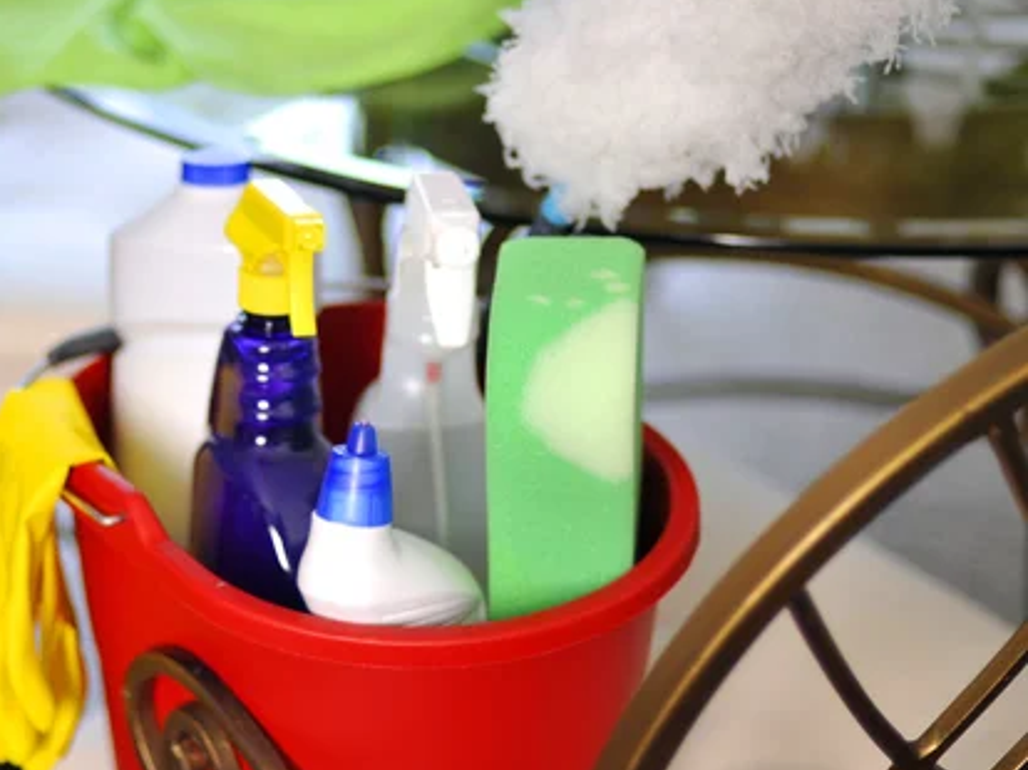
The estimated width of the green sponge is 6.8cm.
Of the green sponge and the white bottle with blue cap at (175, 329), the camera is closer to the green sponge.
